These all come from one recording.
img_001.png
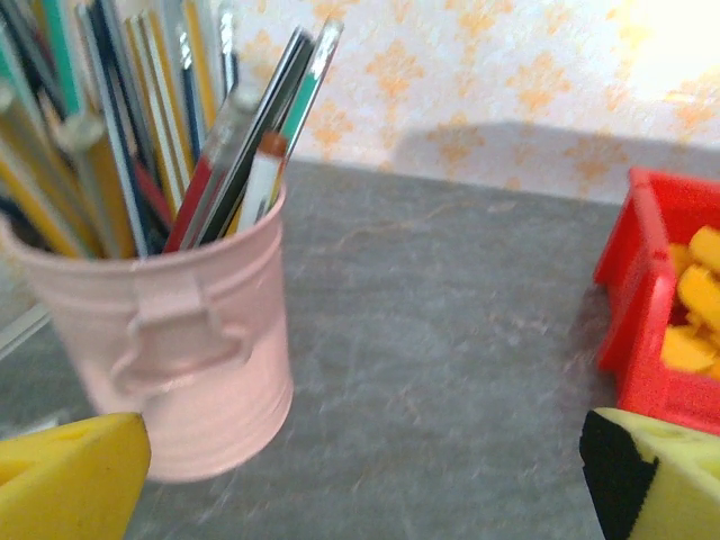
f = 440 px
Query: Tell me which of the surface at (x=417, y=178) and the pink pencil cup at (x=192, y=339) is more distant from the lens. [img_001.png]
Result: surface at (x=417, y=178)
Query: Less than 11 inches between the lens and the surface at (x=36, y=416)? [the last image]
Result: Yes.
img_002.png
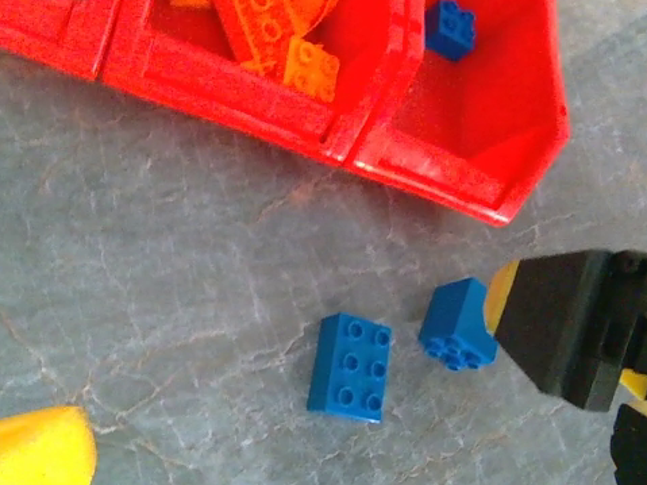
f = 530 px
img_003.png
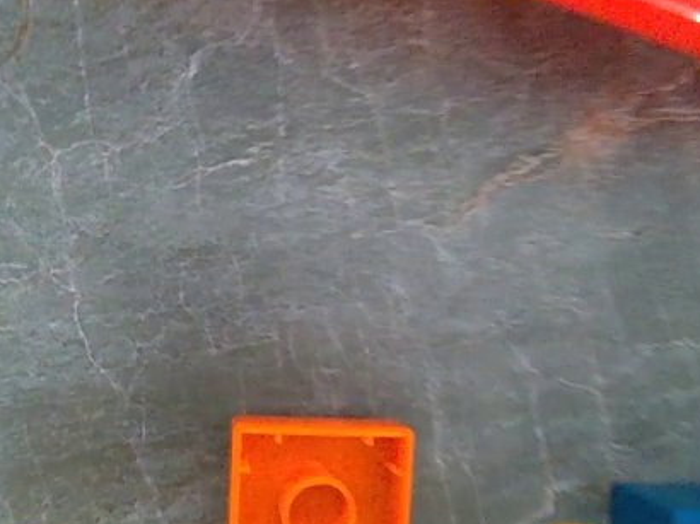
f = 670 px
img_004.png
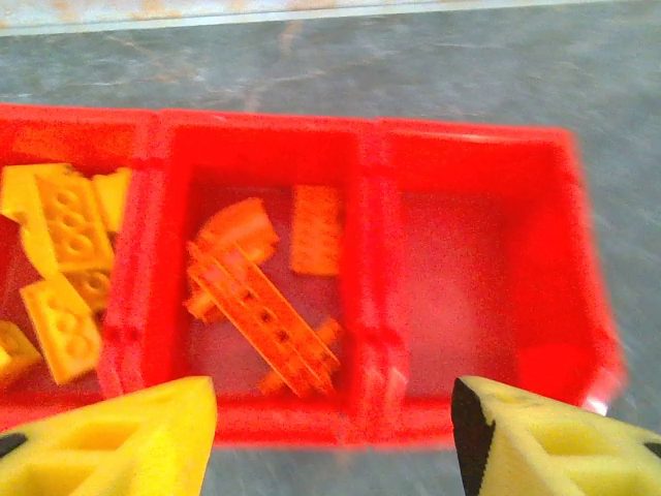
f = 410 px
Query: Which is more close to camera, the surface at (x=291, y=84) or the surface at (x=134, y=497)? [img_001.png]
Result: surface at (x=134, y=497)
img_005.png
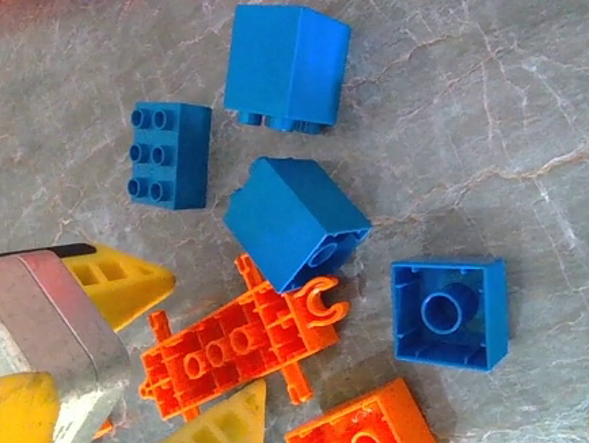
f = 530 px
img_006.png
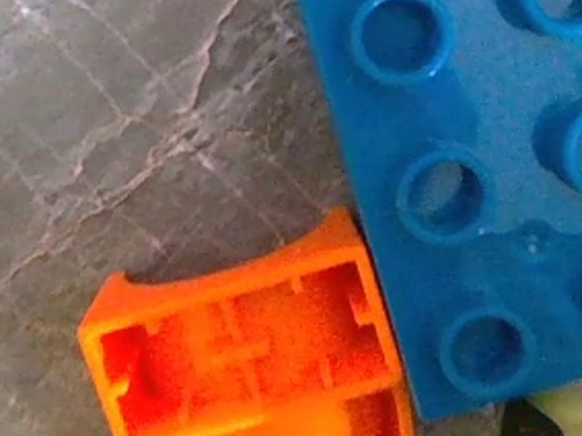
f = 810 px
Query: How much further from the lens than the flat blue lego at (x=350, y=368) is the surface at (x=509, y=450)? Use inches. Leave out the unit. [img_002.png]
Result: 2.5
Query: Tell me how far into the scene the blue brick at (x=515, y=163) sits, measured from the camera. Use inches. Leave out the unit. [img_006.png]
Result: 3.2
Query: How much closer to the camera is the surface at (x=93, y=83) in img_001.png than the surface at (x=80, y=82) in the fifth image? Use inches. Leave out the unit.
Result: 6.0
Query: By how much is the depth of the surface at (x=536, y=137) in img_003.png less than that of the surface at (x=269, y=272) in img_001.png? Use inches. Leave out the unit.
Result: 1.0
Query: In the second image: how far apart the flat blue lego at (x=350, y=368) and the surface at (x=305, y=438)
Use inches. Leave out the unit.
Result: 1.6
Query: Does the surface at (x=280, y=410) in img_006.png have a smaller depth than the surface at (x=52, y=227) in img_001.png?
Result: Yes.
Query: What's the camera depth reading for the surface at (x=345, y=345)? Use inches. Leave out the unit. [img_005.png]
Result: 8.4
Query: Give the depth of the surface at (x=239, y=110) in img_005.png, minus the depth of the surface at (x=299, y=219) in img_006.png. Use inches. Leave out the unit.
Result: 3.8
